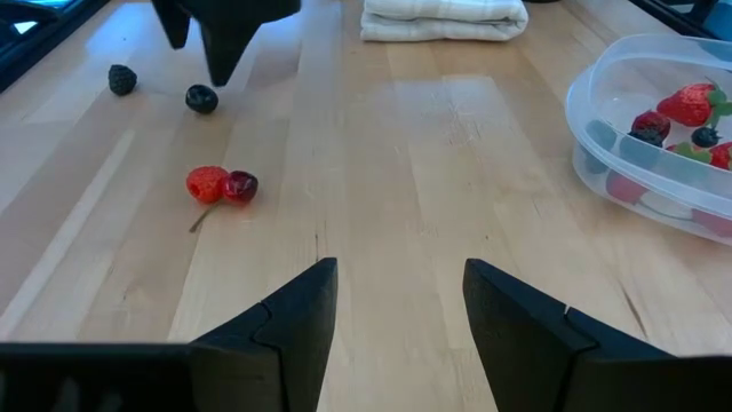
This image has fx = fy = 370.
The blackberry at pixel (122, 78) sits 338 mm from the camera.
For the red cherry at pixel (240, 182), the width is 22 mm.
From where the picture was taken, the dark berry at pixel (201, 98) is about 308 mm away.
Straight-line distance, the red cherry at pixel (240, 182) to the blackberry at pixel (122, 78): 205 mm.
